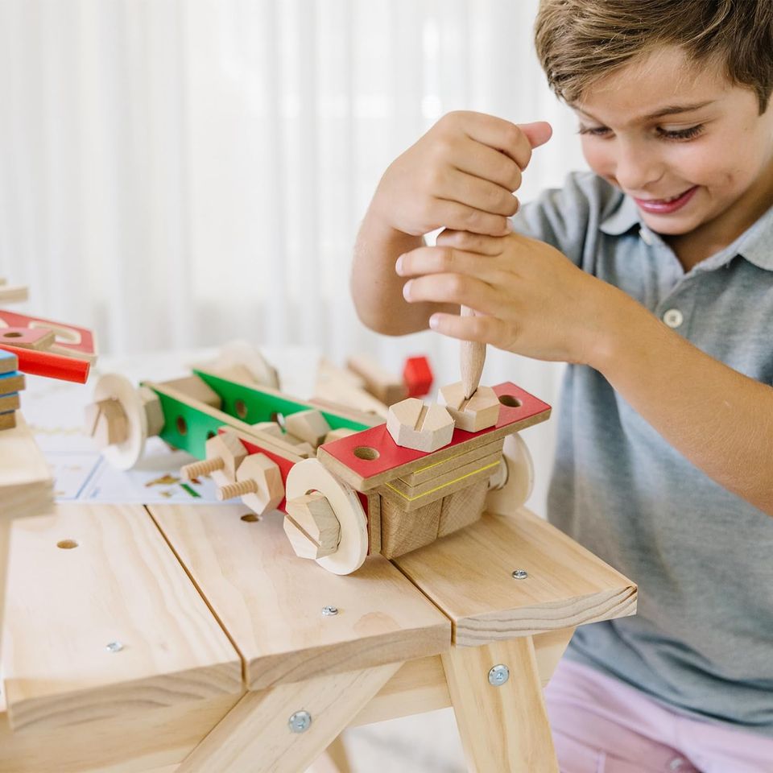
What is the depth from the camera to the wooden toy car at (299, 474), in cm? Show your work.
Edge pixels: (97, 442), (532, 463)
Physical size across the line of sight ≈ 29.3 cm
Size in the image = √((532 - 97)² + (463 - 442)²) = 436 px
Focal length ≈ 900 px
Distance from the camera = focal length × physical size / size in the image = 900 × 29.3 / 436 = 60.5 cm
